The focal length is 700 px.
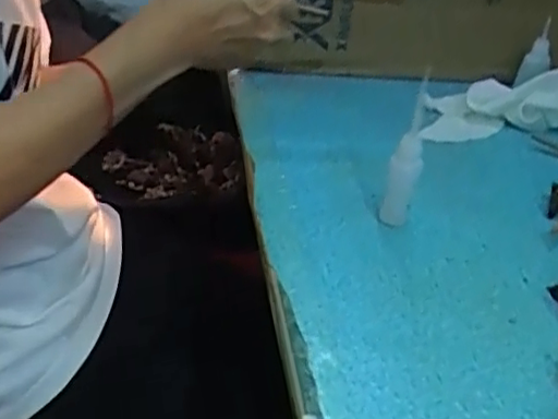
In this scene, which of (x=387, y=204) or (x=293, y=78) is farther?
(x=293, y=78)

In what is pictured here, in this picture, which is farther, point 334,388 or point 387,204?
point 387,204

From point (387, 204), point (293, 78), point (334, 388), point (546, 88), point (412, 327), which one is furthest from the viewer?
point (293, 78)

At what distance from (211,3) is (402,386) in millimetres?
255

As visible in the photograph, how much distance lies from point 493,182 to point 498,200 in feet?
0.087

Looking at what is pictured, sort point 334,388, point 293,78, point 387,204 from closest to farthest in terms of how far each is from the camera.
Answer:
point 334,388 → point 387,204 → point 293,78

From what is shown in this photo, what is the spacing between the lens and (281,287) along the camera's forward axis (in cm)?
44.0

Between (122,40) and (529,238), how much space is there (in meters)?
0.307

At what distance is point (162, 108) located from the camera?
1023 millimetres

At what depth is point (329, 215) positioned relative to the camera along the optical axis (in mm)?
505

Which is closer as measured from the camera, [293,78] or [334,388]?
[334,388]

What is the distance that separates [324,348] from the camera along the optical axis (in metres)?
0.392

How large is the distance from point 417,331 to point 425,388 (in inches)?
1.84

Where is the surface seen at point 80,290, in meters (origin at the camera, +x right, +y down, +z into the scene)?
(-0.167, 0.068, 0.582)

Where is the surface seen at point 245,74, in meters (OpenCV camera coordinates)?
(-0.033, -0.134, 0.695)

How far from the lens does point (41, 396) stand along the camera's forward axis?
51.7cm

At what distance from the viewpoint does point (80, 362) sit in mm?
546

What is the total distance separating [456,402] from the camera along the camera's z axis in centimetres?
36.7

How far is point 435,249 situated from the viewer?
0.477 meters

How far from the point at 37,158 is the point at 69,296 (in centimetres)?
21.3

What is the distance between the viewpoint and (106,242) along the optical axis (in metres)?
0.636

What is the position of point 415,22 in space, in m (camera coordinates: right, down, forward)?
(0.137, -0.187, 0.706)

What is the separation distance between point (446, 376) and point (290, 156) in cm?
25.3
